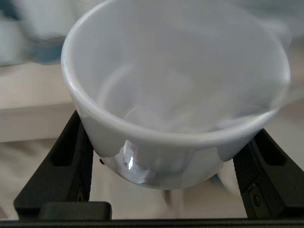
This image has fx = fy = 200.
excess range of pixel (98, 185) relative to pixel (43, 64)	12 centimetres
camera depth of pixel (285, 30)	51 centimetres
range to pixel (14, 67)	61 centimetres
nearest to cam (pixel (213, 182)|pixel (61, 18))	pixel (61, 18)
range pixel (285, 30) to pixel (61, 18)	64 centimetres
